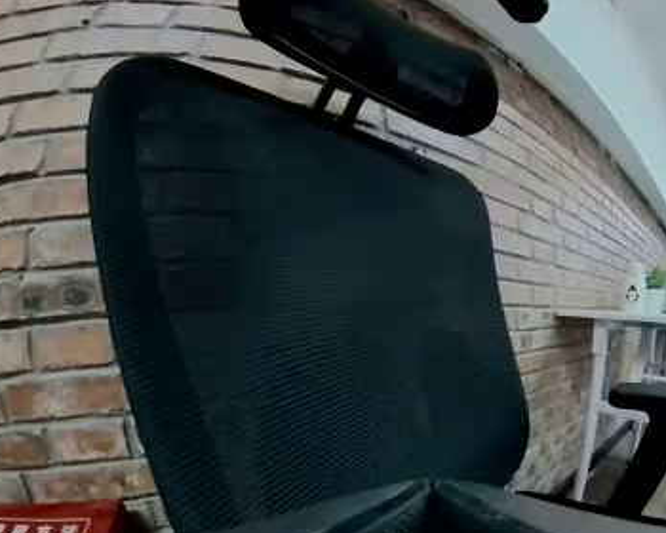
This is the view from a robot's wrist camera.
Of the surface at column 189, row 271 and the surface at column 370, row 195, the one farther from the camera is the surface at column 370, row 195.
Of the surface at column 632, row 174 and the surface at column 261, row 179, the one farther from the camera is the surface at column 632, row 174.
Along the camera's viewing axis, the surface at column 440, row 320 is 14.2 inches out.
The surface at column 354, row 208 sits 14.3 inches from the camera.
